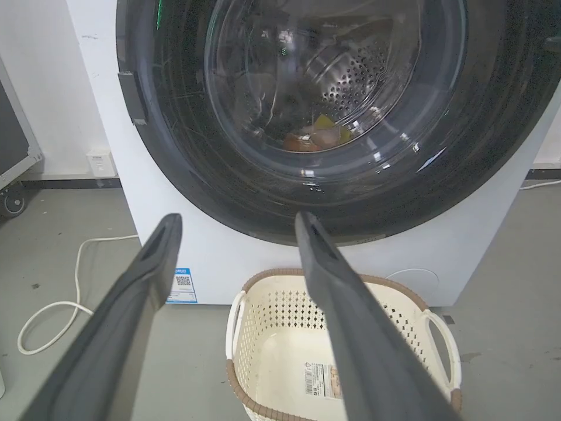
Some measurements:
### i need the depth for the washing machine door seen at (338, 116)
~16.4 in

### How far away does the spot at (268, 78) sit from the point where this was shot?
~15.0 in

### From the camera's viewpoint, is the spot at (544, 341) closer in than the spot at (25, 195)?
Yes

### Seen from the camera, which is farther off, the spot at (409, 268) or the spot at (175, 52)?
The spot at (409, 268)

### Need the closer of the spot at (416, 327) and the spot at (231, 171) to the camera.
The spot at (231, 171)

